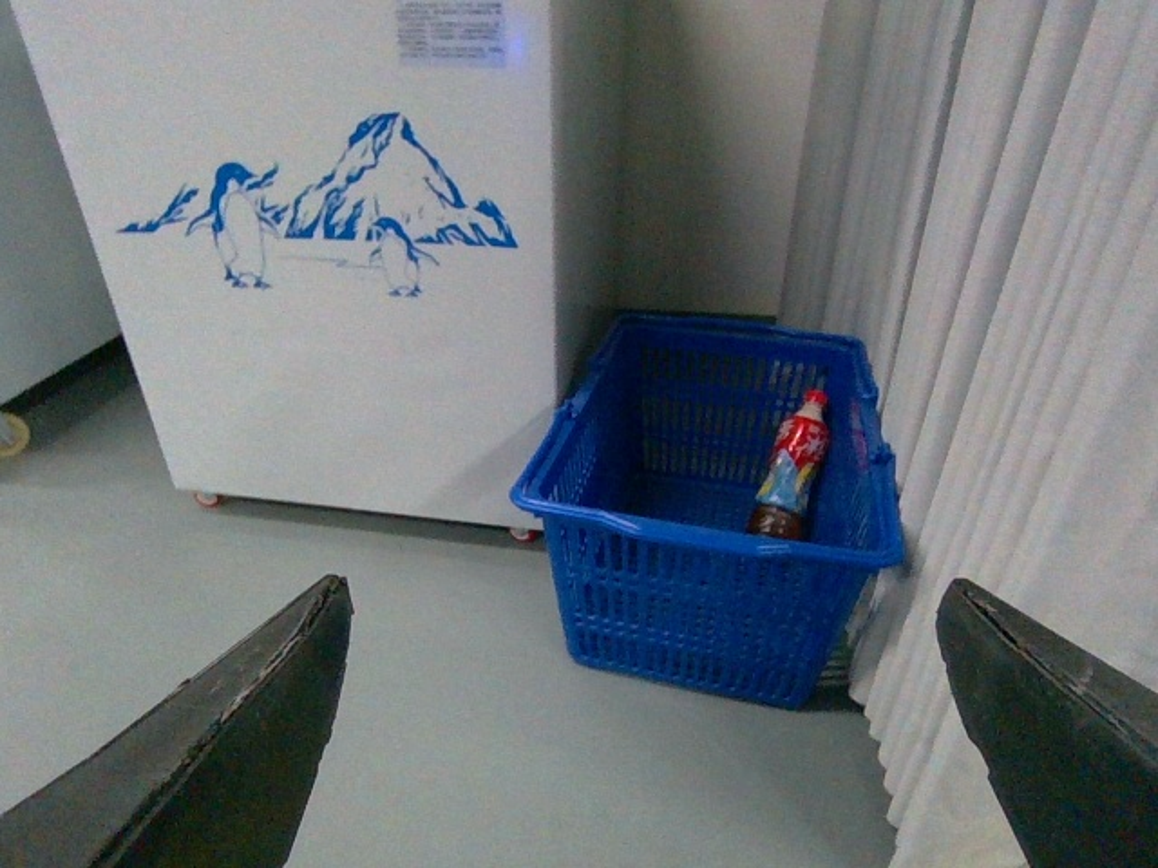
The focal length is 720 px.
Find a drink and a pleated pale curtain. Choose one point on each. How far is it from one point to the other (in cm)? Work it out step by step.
Drink: pixel (791, 467), depth: about 82.3 cm
Pleated pale curtain: pixel (1012, 362), depth: about 43.6 cm
Difference in the image plane: about 8.0 cm
Depth difference = 82.3 - 43.6 = 38.7 cm
Distance = sqrt(difference in the image plane^2 + depth difference^2) = sqrt(8.0^2 + 38.7^2) = 39.5 cm
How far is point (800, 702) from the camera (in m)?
0.71
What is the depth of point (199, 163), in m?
0.70
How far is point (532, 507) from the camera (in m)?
0.64
